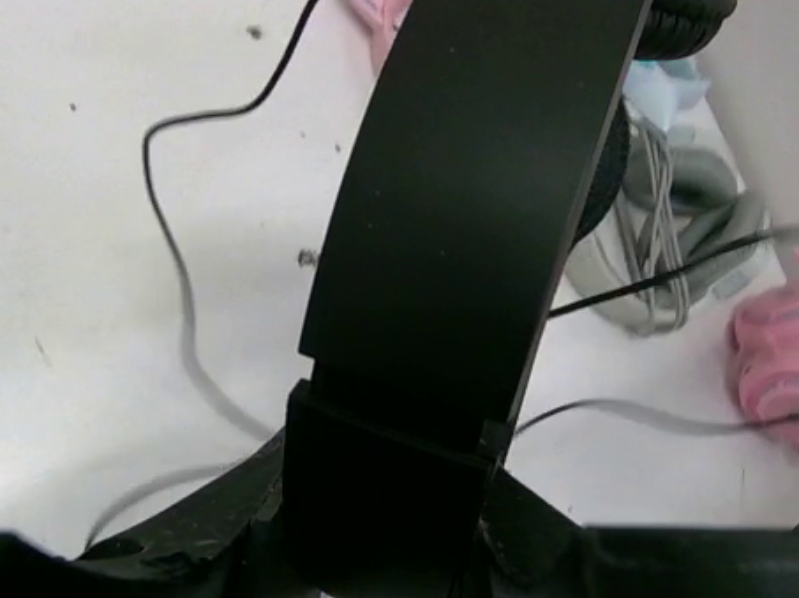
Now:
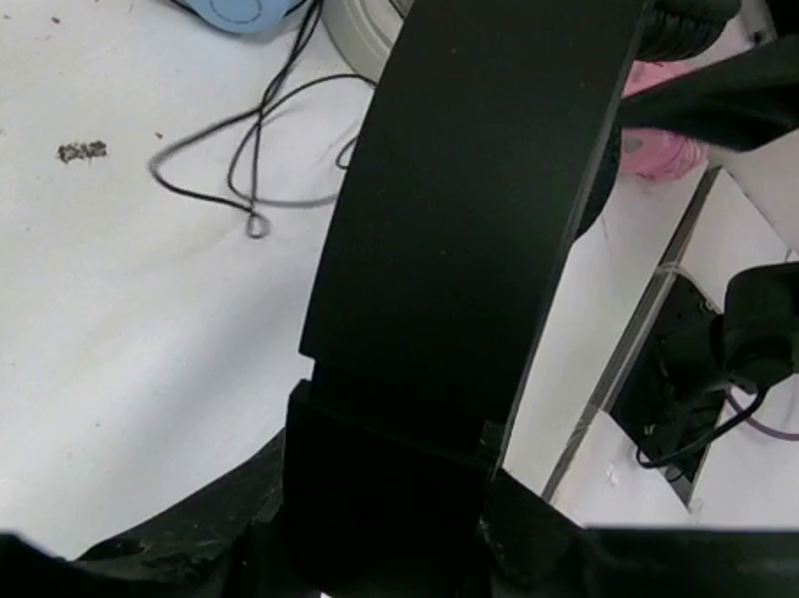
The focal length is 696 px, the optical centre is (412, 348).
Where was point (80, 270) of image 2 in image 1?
[276, 361]
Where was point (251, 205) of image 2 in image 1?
hidden
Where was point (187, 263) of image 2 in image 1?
hidden
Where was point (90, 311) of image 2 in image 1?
[271, 400]
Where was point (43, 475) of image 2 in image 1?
hidden
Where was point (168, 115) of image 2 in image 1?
hidden
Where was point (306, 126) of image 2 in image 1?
hidden
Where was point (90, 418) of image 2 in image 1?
hidden
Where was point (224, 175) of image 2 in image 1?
hidden
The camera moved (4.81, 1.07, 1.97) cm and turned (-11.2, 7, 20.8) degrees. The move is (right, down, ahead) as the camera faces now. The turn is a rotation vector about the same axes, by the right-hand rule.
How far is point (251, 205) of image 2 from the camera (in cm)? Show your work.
Match in image 1: hidden, so can't triangulate
Depth by eye ≈ 46.1 cm
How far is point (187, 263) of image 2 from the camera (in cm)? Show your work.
Match in image 1: hidden, so can't triangulate
Depth by eye ≈ 42.6 cm
